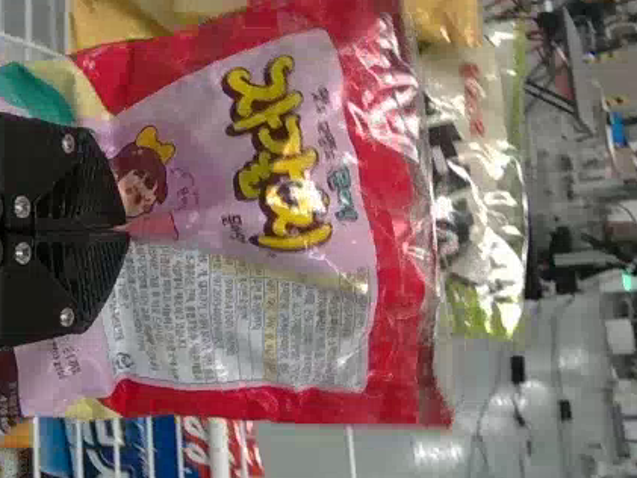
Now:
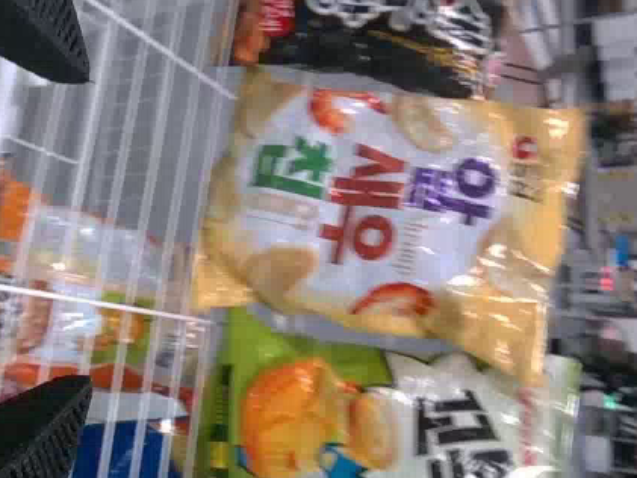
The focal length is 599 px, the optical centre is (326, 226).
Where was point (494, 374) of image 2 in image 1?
[432, 50]
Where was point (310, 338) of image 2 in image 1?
hidden
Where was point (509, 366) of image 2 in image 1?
[444, 32]
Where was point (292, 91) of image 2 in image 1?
out of view
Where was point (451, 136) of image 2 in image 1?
out of view
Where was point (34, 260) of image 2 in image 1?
out of view
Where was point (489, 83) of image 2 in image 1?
out of view
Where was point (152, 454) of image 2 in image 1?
hidden
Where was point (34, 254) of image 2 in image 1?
out of view
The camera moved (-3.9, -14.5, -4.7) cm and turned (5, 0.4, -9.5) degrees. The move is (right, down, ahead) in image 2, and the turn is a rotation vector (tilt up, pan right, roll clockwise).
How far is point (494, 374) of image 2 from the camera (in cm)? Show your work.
In image 1: (432, 50)
Lens distortion: small
Without the rotation = (432, 50) rotated by (-5, -0.4, 9.5) degrees = (448, 124)
Disparity in y = 124 - 374 = -250 px
Pixels from centre = 124 - 226 = -102 px
Depth = (focal length × move down - pixels from centre × move ahead) / disparity = (599 × (-14.5) - (-102) × (-4.7)) / (-250) = (-8685.5 - 479.4) / (-250) = -9164.9 / (-250) = 36.7 cm
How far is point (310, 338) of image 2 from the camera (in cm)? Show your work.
In image 1: hidden, so can't triangulate
Depth ≈ 39.8 cm
